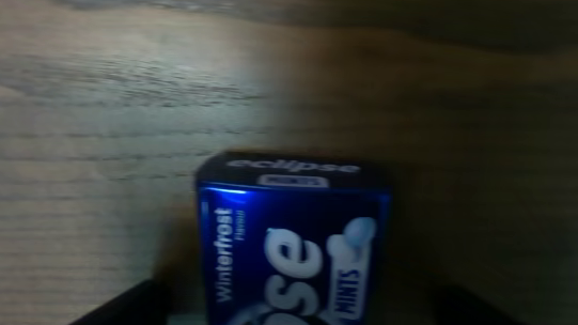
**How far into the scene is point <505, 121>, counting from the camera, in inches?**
Depth: 3.3 inches.

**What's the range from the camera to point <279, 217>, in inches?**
Around 2.6 inches.

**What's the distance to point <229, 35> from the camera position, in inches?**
Somewhere near 3.2 inches.

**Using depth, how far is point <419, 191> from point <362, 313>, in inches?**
Around 1.4 inches.

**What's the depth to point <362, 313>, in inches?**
It's roughly 2.8 inches from the lens.

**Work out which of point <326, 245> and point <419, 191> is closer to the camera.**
It's point <326, 245>.

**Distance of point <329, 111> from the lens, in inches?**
About 3.3 inches.

